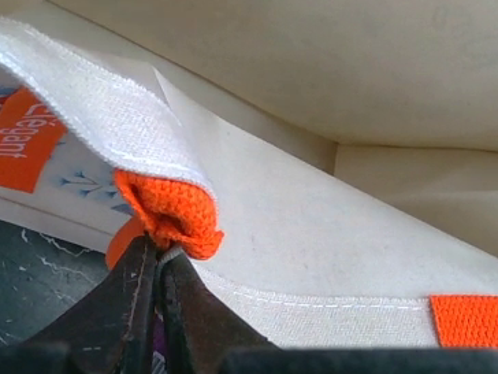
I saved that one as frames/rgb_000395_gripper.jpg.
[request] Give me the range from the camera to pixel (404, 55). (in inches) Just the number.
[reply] 10.5
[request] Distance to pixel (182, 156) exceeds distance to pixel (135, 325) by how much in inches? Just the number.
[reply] 0.9
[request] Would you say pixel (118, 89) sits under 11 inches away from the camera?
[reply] Yep.
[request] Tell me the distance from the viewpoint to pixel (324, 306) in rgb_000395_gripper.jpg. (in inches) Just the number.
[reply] 6.9
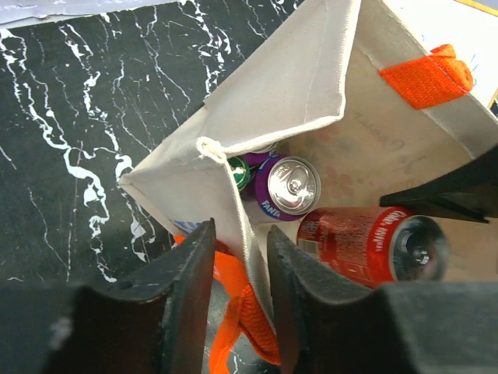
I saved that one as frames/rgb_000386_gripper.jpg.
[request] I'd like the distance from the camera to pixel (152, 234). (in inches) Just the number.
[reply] 13.6
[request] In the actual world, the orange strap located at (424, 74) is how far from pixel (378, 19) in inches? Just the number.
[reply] 1.6
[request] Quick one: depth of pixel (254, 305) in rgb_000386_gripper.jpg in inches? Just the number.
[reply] 4.9
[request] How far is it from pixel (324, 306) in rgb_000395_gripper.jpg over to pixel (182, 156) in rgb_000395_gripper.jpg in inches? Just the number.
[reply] 3.4
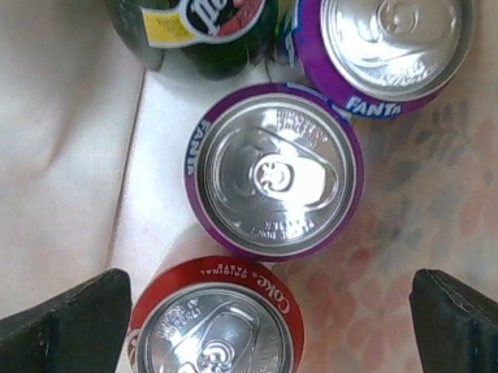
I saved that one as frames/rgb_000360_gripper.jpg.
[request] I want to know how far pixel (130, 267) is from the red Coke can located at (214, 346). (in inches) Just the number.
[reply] 4.8
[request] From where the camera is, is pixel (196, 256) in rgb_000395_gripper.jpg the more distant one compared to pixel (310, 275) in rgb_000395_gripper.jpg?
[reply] Nope.
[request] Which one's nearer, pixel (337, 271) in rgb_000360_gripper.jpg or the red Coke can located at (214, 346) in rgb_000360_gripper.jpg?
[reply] red Coke can located at (214, 346) in rgb_000360_gripper.jpg
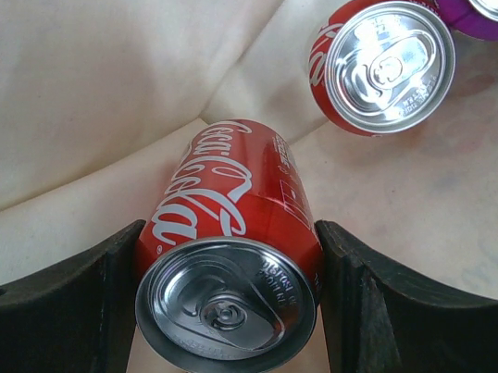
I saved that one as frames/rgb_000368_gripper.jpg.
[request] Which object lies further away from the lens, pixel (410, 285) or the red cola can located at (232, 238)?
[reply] red cola can located at (232, 238)
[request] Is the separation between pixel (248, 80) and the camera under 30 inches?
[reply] Yep.
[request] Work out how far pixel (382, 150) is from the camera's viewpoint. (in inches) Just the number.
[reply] 8.8
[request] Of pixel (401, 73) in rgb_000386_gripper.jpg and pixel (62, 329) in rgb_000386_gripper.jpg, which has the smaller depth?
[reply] pixel (62, 329) in rgb_000386_gripper.jpg
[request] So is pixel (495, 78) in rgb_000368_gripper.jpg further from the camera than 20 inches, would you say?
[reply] Nope.
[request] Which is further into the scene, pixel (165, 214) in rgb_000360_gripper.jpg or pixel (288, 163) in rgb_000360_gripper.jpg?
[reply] pixel (165, 214) in rgb_000360_gripper.jpg
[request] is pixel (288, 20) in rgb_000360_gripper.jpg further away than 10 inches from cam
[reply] Nope.
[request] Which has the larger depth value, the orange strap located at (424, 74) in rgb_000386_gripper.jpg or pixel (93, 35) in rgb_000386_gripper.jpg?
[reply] pixel (93, 35) in rgb_000386_gripper.jpg
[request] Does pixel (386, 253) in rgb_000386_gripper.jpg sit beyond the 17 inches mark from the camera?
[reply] Nope.
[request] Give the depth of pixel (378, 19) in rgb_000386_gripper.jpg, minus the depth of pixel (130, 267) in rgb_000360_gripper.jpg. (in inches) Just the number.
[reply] -5.3
